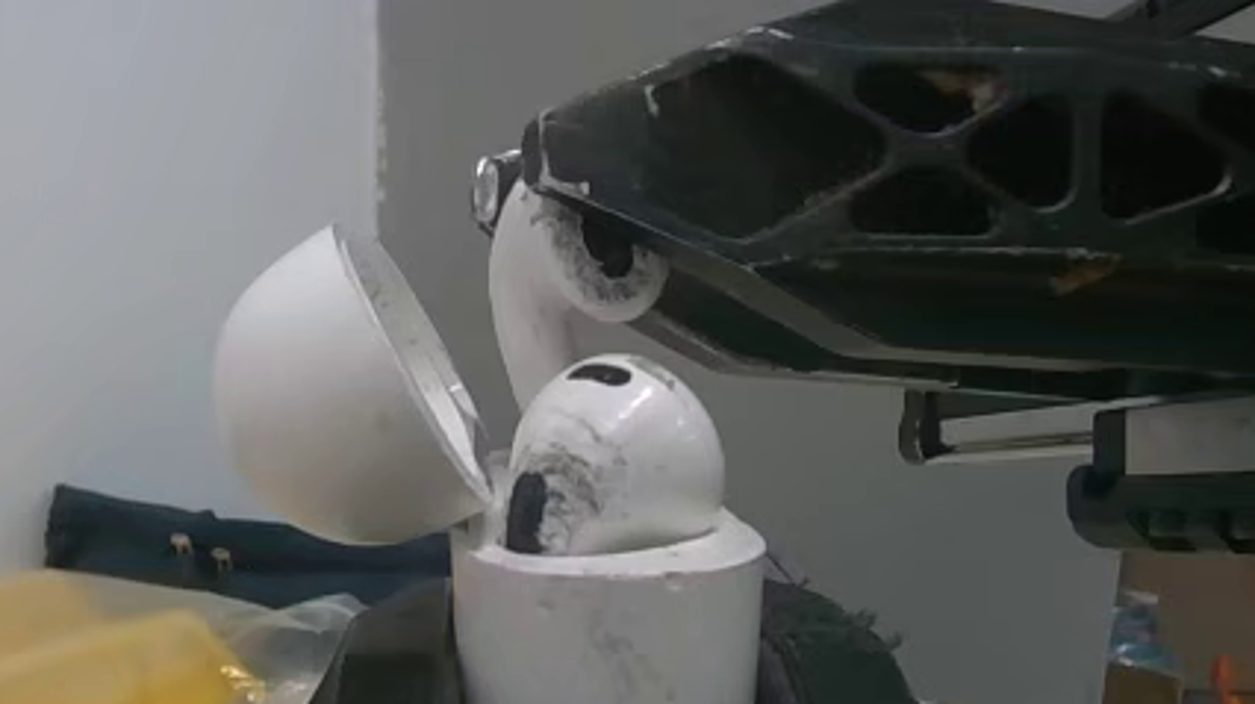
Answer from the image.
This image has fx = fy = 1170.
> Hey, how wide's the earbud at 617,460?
about 1.3 centimetres
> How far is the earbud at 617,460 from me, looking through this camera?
about 7.0 centimetres
